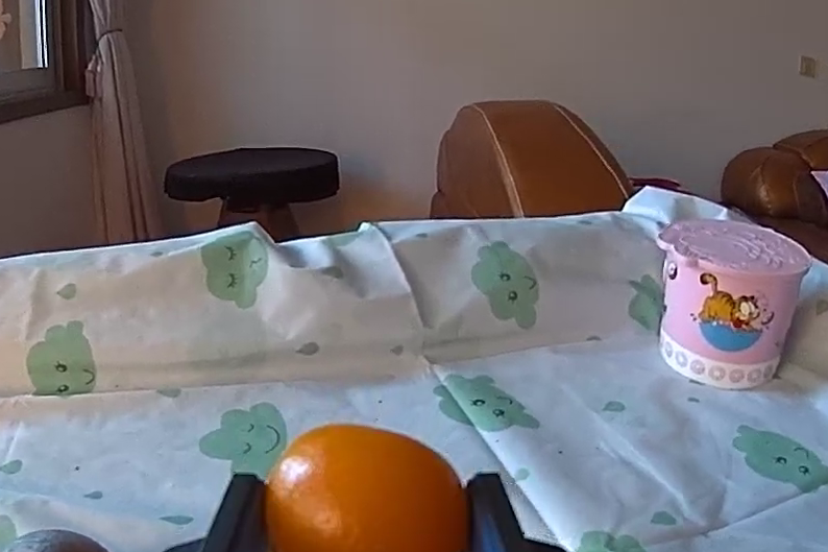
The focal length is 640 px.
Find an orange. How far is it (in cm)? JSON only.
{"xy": [368, 518], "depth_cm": 10.2}
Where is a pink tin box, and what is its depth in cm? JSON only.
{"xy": [733, 278], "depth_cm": 32.2}
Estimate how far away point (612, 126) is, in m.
2.329
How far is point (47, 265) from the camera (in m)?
0.385
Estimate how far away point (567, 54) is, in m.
2.237
